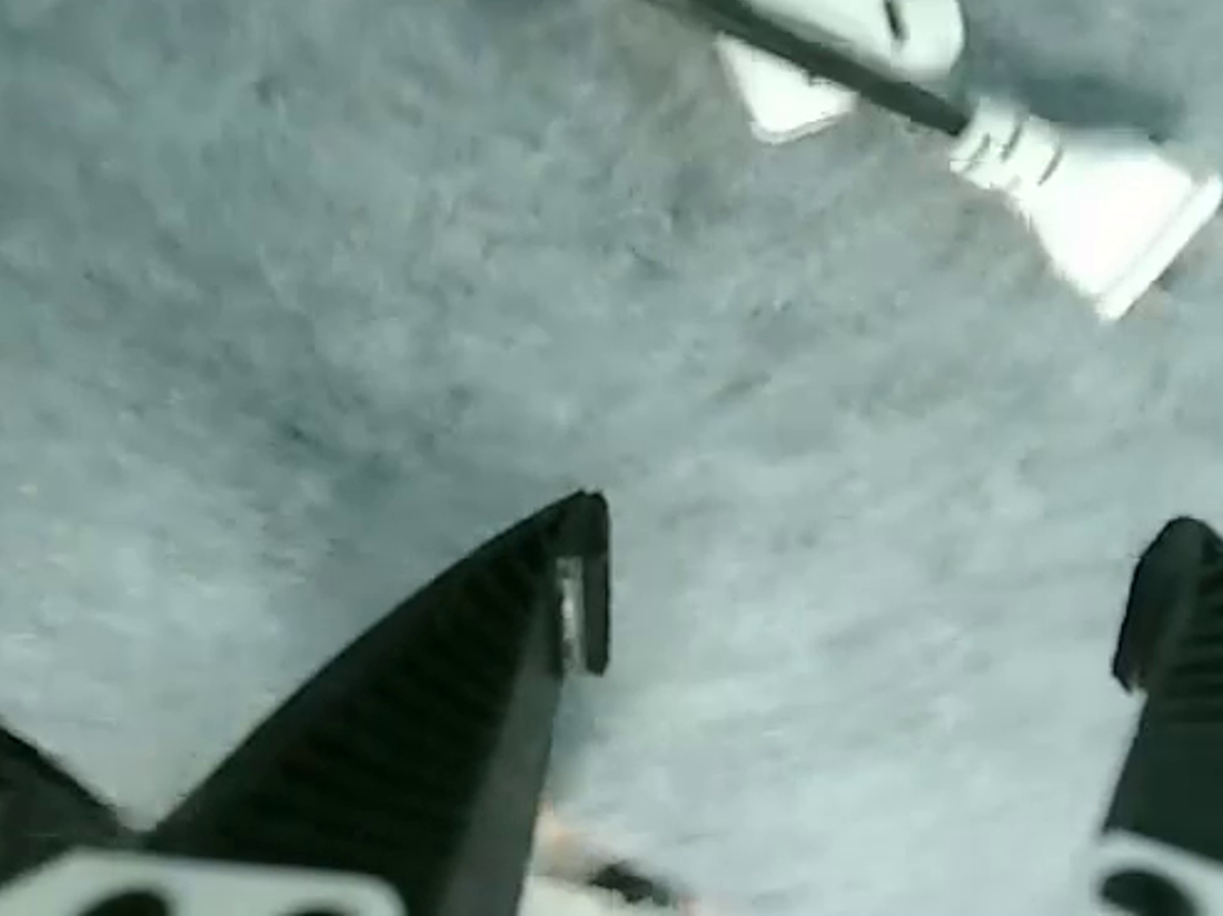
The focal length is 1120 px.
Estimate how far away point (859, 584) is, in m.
0.195
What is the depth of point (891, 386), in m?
0.180
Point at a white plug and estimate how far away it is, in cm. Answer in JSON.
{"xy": [1110, 207], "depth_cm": 15.5}
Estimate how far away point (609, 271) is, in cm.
17.2
